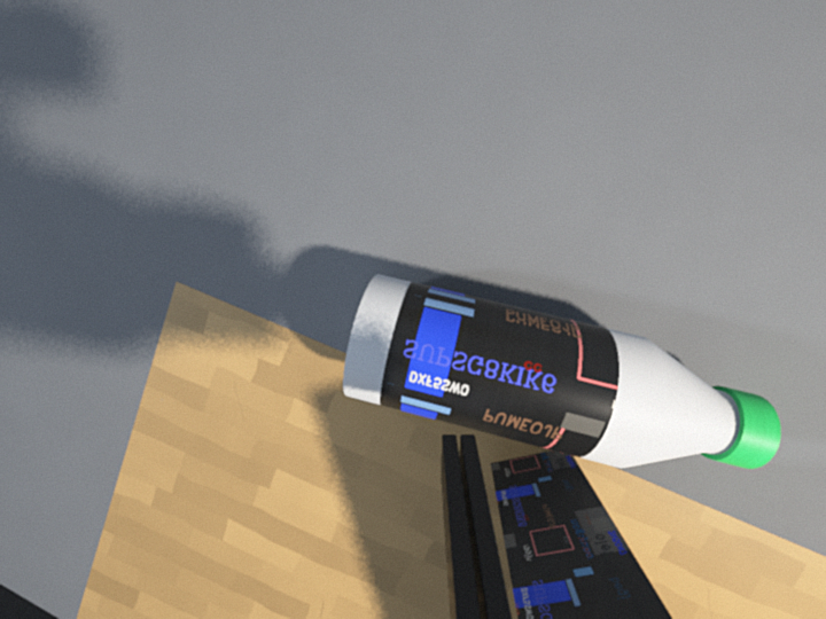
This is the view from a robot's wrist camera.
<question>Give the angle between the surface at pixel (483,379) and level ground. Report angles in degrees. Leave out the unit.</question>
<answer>3</answer>
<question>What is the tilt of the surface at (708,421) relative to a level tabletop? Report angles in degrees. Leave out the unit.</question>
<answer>27</answer>
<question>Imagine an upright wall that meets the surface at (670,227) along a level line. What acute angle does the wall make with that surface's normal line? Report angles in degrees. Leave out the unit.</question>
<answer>0</answer>
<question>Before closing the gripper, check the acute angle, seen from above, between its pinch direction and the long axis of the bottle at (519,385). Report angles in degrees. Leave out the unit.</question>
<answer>13</answer>
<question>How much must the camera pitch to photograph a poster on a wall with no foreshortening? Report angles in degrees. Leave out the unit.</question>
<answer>81</answer>
